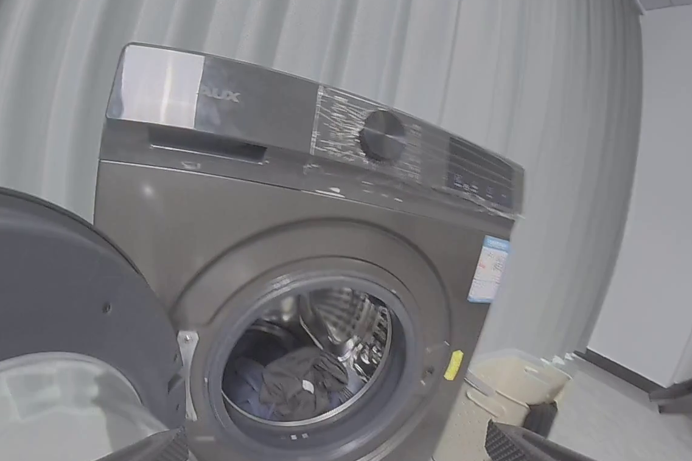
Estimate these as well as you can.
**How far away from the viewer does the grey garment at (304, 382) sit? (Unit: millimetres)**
Around 640mm

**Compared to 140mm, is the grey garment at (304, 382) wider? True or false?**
True

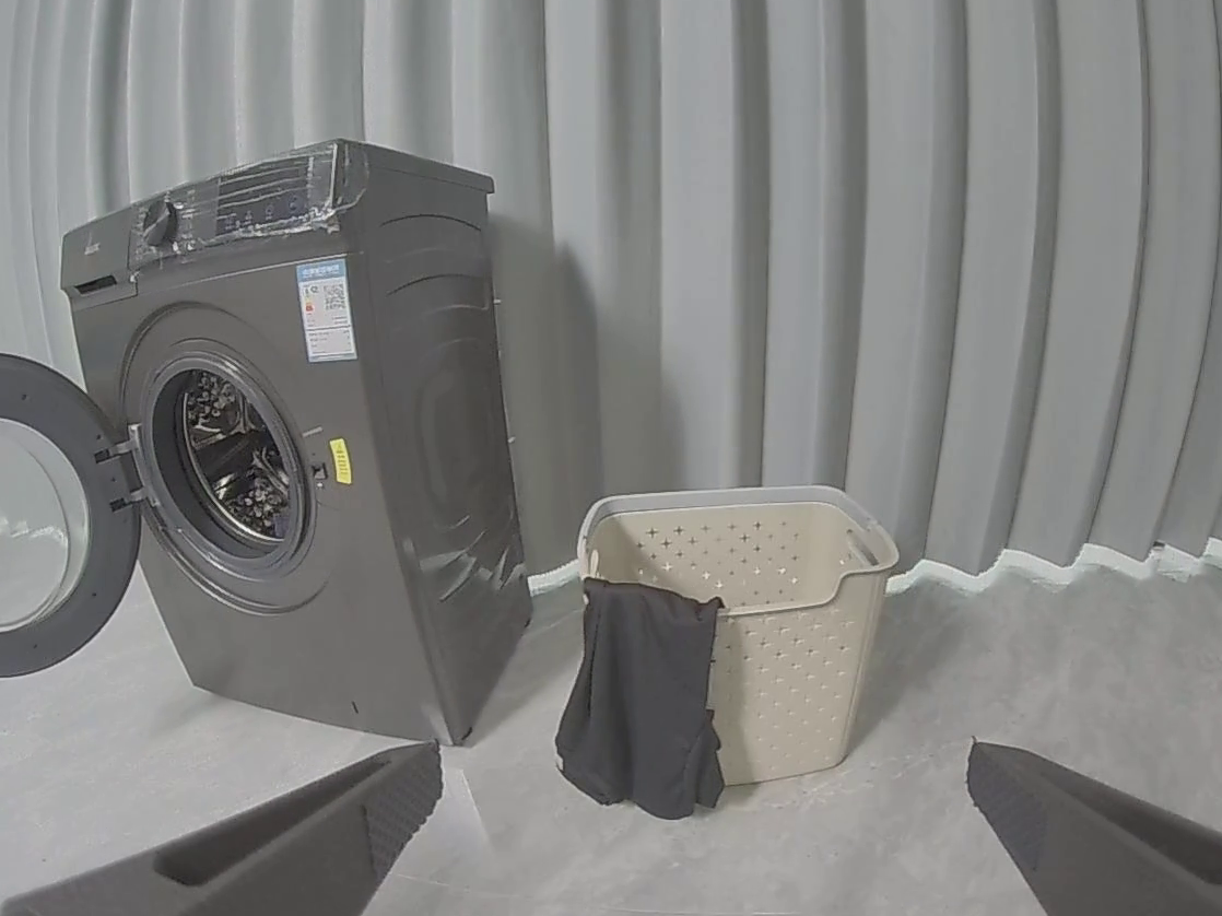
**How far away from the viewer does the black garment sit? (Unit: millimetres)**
Around 616mm

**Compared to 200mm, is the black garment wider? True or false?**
False

